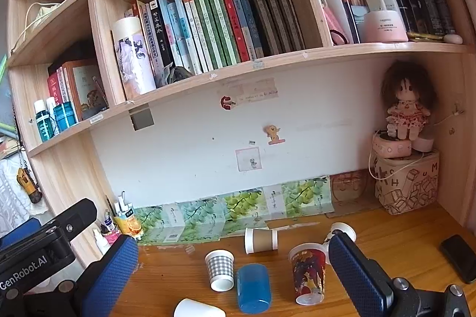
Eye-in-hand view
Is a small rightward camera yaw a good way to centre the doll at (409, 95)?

yes

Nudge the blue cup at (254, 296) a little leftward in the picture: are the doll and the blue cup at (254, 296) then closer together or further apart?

further apart

